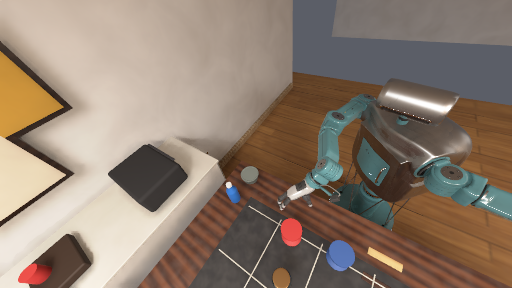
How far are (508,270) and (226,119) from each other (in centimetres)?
254.8

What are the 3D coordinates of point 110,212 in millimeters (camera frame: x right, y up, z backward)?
(-867, -408, -1074)

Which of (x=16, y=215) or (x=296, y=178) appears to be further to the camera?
(x=296, y=178)

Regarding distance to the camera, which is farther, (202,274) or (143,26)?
(143,26)

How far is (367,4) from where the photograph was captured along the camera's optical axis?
3760 millimetres

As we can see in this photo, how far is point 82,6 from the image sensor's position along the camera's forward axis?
0.88 m

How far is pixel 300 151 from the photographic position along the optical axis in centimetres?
224.2

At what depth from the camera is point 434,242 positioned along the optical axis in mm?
1437

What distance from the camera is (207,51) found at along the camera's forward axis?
155.8 cm

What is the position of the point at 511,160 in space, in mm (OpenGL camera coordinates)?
(2530, -163, -1785)

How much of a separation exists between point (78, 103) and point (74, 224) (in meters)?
0.70

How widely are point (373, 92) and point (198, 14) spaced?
2.69 m

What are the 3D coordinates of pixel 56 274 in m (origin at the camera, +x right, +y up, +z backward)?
(-0.926, -0.606, -0.837)

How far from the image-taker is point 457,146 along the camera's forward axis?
2.120 feet

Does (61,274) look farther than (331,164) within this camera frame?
Yes

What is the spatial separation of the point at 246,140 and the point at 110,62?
1.67 metres

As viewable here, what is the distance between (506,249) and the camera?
52.99 inches

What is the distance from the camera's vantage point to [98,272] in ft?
2.83

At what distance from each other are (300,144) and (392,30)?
3665 mm

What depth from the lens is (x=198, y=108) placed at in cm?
168.1

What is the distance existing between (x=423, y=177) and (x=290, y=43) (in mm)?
2607

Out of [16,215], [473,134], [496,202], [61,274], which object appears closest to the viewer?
[496,202]

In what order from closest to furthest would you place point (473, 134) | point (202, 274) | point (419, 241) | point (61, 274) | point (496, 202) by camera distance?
point (496, 202) → point (202, 274) → point (61, 274) → point (419, 241) → point (473, 134)
